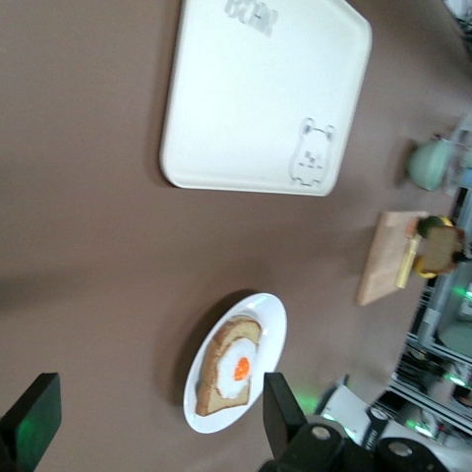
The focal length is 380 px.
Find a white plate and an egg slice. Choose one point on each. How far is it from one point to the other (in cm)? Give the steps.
White plate: pixel (263, 307), depth ≈ 57.2 cm
Egg slice: pixel (236, 361), depth ≈ 55.1 cm
Difference in the image plane ≈ 8.6 cm
Depth difference = 57.2 - 55.1 = 2.1 cm
Distance = √(difference in the image plane² + depth difference²) = √(8.6² + 2.1²) = 8.9 cm
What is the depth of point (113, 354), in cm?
41.8
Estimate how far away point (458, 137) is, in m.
1.10
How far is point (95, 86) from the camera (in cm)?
31.3
